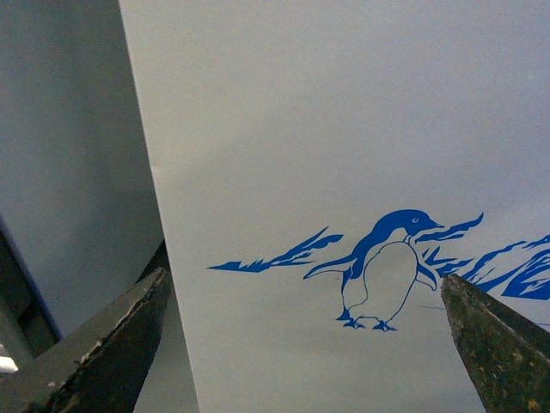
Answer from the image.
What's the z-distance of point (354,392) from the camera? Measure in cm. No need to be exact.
32 centimeters
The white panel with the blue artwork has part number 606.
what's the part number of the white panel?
606
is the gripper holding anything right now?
No, the jaws are open with nothing held between them.
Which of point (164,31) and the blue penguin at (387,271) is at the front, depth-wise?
Point (164,31)
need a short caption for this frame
A robot gripper faces a plain white panel decorated with a blue graphic.
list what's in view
A white panel with a blue penguin design, a grey surface to the left, and two dark speckled gripper fingers.
